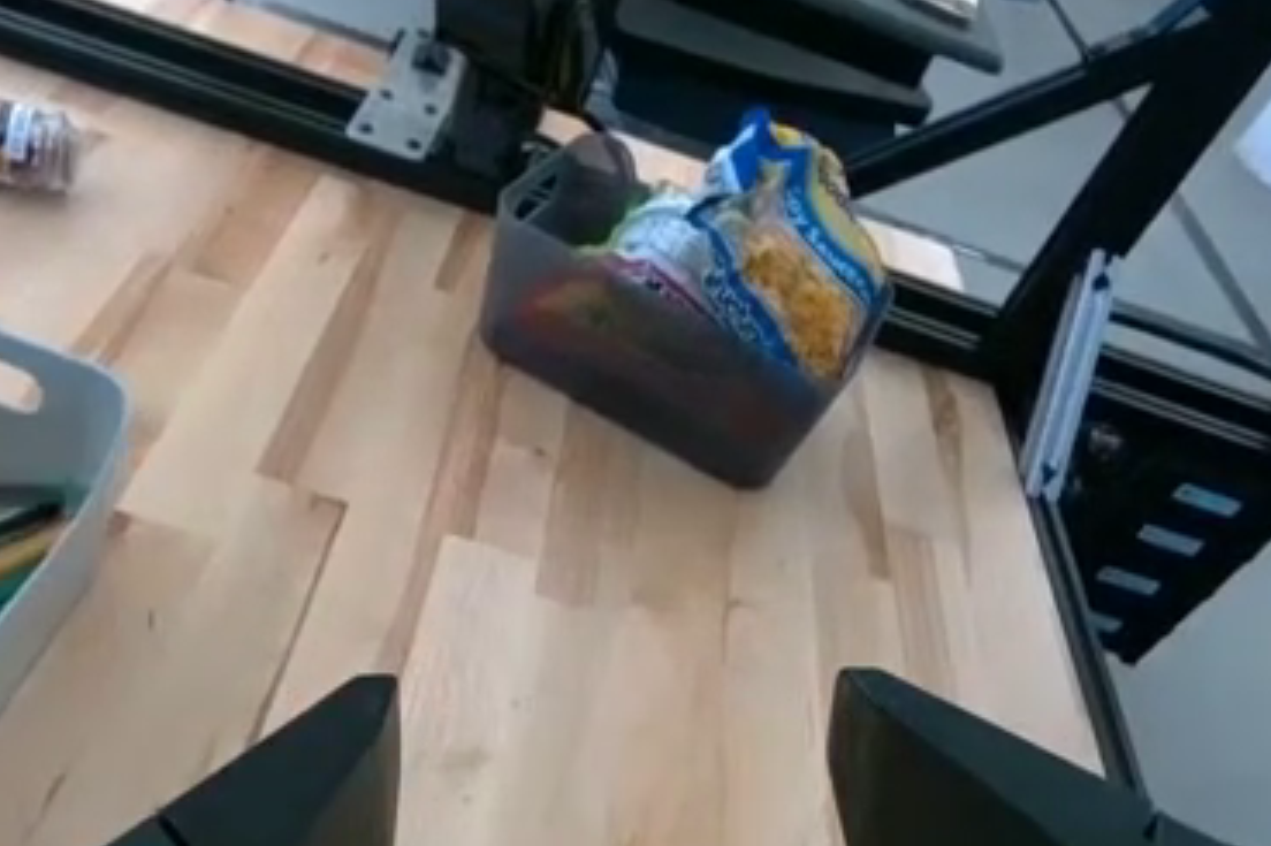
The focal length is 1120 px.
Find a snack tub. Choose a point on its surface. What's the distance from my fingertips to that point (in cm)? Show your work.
Where the fingertips would meet: at (621, 716), depth ≈ 11.0 cm
Snack tub: at (633, 353), depth ≈ 56.3 cm
Ahead = object depth - fingertip depth = 56.3 - 11.0 = 45.3 cm
Right of the fingertips ≈ 4.8 cm
Down from the fingertips ≈ -10.3 cm
Straight-line distance = √(ahead² + right² + down²) = √(45.3² + 4.8² + (-10.3)²) = 46.7 cm
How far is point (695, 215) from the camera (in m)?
0.516
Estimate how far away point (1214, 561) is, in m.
0.788
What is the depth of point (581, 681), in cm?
45.9
